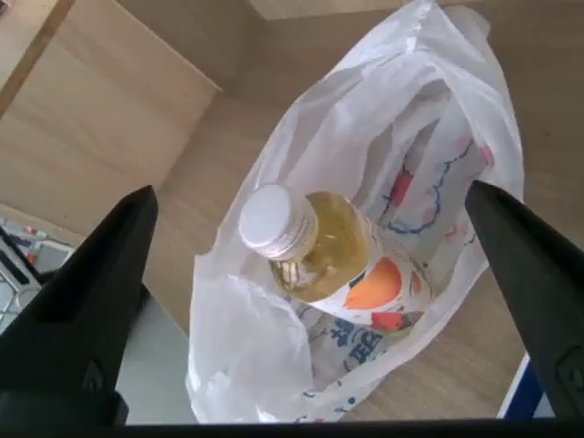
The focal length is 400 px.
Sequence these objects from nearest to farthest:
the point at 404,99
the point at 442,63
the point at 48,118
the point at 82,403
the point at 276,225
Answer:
the point at 82,403
the point at 276,225
the point at 442,63
the point at 404,99
the point at 48,118

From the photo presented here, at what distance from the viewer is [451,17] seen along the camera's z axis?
0.276m

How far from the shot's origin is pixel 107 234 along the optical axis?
0.094m

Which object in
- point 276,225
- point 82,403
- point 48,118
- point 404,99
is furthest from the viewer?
point 48,118

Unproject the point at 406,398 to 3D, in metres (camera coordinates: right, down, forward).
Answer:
(0.089, 0.138, 0.308)

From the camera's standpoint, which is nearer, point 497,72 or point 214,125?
point 497,72

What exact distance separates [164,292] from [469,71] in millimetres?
459

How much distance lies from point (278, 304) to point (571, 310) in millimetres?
252

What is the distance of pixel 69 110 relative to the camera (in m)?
0.558

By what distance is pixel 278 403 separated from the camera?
0.278 m

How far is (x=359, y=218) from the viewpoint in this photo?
248mm

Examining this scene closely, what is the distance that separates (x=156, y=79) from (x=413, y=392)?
0.556 m

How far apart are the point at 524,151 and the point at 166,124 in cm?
51.6

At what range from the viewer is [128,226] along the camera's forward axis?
9.8cm

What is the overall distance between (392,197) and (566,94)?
16.6 centimetres

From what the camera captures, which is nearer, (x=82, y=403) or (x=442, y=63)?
(x=82, y=403)

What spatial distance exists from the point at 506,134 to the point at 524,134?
0.291 ft

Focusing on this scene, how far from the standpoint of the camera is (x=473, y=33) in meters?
0.278

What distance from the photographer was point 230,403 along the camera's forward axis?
0.278 meters

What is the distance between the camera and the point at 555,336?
0.270ft

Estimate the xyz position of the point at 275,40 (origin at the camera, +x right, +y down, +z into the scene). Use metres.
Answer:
(-0.027, -0.294, 0.652)

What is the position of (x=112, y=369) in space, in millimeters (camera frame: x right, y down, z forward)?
(-39, 33, 85)
